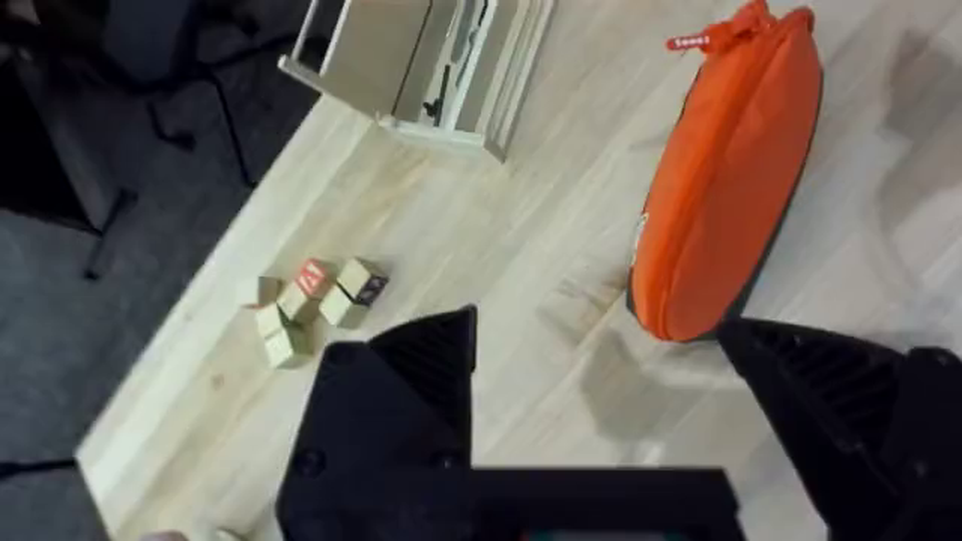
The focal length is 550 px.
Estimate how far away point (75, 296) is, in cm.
226.9
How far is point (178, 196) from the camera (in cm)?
206.5
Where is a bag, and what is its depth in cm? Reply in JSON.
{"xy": [729, 166], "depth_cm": 32.4}
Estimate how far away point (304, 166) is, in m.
0.616
